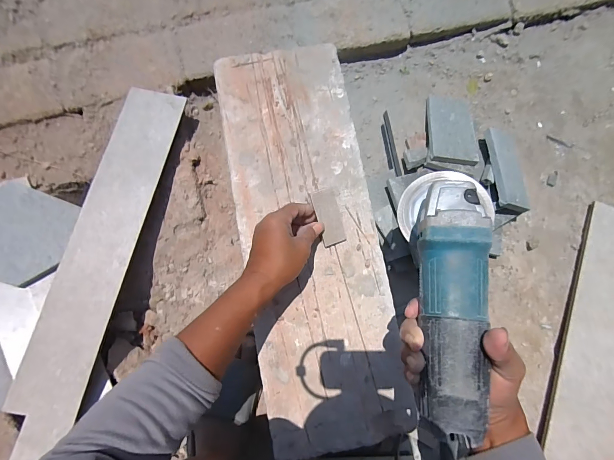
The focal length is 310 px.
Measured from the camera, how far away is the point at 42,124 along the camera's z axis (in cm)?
55.2

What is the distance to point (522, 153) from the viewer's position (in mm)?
595

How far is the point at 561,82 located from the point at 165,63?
76.7cm

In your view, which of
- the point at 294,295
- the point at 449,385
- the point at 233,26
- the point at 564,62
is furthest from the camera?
the point at 564,62

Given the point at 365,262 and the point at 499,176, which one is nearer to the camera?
the point at 365,262

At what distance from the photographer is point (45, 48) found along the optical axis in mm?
563

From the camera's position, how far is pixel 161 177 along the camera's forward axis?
51.0 cm

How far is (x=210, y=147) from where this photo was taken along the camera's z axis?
58.0 centimetres

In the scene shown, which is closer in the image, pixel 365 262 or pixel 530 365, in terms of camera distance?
pixel 365 262

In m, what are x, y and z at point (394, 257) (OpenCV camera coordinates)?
(0.145, 0.046, 0.513)

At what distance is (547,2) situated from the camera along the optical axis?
0.624m

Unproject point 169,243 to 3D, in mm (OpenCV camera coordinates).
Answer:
(-235, 24, 538)

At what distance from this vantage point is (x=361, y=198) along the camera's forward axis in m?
0.463

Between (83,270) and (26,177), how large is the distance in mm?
233

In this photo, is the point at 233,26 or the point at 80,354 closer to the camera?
the point at 80,354

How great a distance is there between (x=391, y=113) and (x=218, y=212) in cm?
37.7

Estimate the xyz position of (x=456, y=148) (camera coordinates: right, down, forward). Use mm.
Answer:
(260, -140, 539)

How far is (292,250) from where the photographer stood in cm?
36.5

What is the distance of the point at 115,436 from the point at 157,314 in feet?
0.999

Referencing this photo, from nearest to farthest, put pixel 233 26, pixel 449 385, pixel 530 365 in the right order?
pixel 449 385 → pixel 530 365 → pixel 233 26

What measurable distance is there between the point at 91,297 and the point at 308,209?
343mm

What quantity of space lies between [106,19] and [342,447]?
78.4 cm

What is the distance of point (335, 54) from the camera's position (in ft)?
1.659
